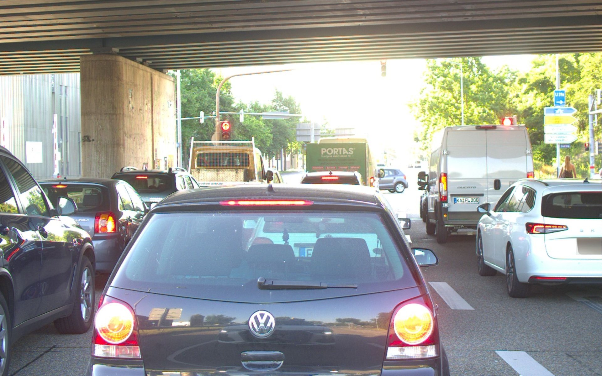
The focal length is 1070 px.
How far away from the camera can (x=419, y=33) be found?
2894 centimetres

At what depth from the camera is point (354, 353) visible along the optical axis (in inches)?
170

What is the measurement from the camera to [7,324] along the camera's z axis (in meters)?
7.27

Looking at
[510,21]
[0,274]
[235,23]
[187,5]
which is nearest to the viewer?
[0,274]

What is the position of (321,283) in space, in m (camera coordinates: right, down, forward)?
(0.09, 0.41, 4.45)

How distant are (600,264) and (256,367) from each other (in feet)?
28.0

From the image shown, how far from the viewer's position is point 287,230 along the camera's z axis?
4520 millimetres

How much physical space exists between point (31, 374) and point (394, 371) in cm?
450

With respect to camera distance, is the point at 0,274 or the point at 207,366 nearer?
the point at 207,366

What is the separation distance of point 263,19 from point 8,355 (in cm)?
1927

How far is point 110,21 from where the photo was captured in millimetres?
25801

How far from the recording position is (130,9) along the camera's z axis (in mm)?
23680

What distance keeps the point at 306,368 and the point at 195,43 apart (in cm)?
2656

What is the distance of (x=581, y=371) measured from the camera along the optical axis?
8448mm

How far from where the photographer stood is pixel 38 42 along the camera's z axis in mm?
31537

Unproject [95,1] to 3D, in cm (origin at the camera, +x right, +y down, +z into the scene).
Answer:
(-419, -376, 2217)

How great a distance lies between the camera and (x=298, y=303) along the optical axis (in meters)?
4.36

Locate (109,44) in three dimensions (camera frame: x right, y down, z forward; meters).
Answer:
(-5.48, -4.04, 31.09)

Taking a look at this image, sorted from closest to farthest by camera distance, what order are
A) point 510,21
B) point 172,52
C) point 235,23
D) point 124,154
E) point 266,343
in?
point 266,343 → point 235,23 → point 510,21 → point 124,154 → point 172,52

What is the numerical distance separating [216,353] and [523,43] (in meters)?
29.0

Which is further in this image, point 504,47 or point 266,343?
point 504,47

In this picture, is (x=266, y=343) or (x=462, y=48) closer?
(x=266, y=343)

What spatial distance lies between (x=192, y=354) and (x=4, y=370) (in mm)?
3158
